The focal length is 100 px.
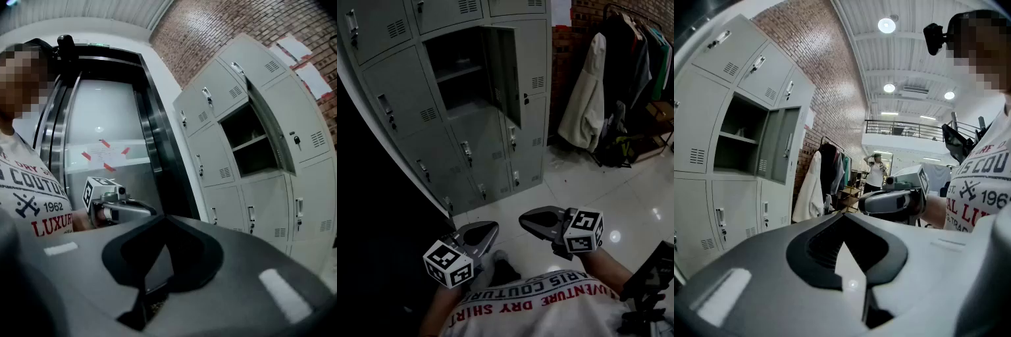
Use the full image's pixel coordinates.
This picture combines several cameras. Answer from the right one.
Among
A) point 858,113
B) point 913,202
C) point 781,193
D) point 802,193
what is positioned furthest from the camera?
point 858,113

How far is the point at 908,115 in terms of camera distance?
4.850m

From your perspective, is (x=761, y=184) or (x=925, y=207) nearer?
(x=925, y=207)

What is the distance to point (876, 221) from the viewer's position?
0.273 ft

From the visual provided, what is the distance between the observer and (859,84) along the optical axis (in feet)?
11.736

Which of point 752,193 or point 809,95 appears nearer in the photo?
point 752,193

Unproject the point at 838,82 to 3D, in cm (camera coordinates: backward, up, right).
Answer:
(-201.7, 214.8, -8.4)

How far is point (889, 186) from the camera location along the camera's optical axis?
0.218m

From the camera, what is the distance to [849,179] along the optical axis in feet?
7.592

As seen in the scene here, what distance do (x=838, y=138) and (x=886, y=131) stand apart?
376.0cm

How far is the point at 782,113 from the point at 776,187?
0.510m

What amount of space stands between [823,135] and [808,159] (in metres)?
0.607

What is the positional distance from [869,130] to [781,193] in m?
5.537

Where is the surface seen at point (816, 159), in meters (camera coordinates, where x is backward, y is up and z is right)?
(-1.317, 0.130, -0.353)

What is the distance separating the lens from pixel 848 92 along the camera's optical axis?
2628 millimetres

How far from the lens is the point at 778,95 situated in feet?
1.709

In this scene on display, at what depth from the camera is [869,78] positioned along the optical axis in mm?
3776

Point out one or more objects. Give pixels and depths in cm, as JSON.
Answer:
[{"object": "open door", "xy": [782, 145], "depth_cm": 47.4}]
